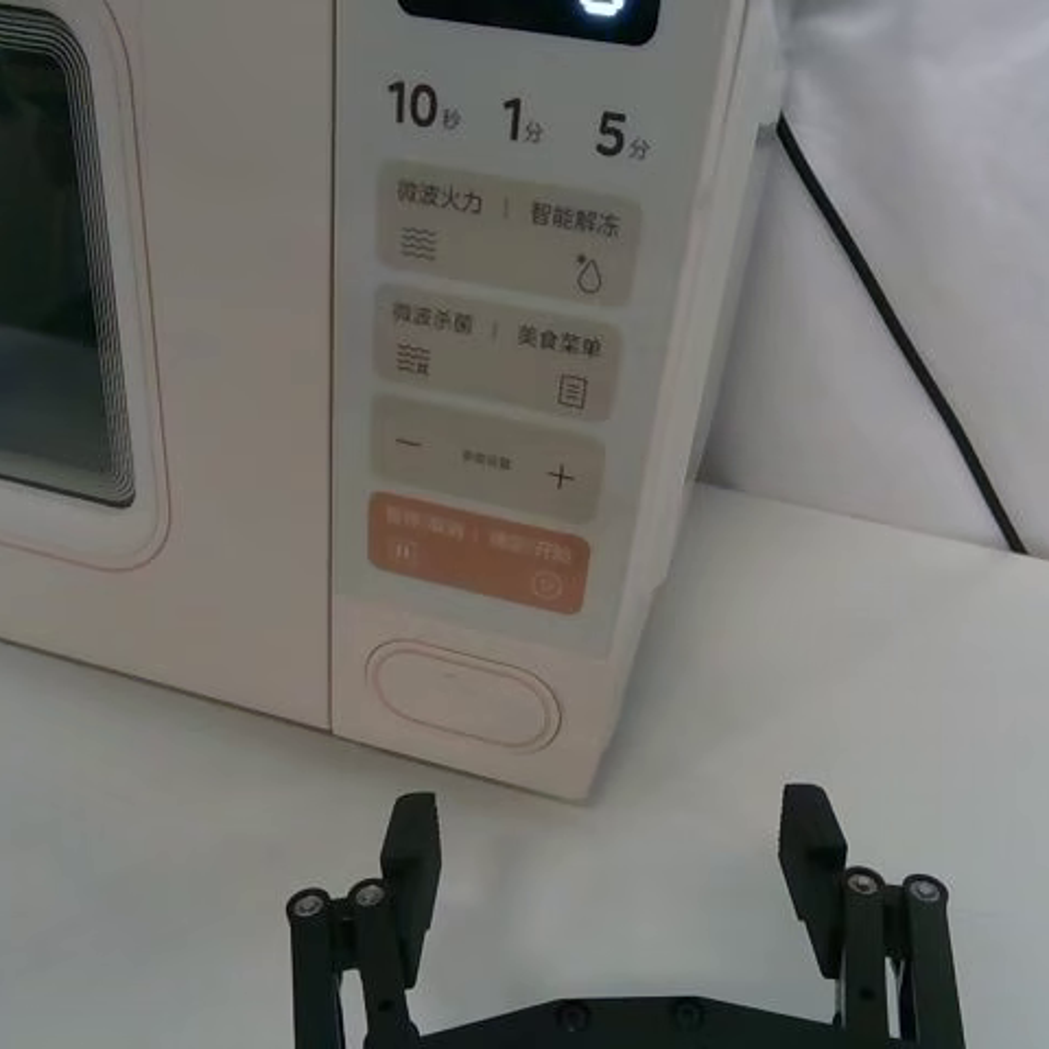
the button measured length (inches) = 2.2
the orange key depth estimate (inches) = 8.7
the orange key end-to-end length (inches) = 2.3
distance from the orange key near (477, 558) to the button near (460, 696) (inches) = 1.8
